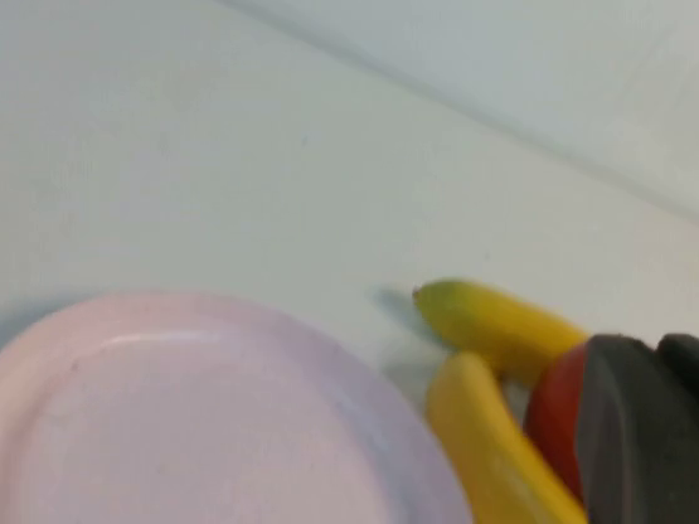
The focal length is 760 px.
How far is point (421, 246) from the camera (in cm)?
49.5
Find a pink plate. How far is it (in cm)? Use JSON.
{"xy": [158, 407], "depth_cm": 29.3}
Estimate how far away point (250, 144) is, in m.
0.505
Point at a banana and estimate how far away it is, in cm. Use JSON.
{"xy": [508, 480], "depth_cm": 30.5}
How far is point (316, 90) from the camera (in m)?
0.640
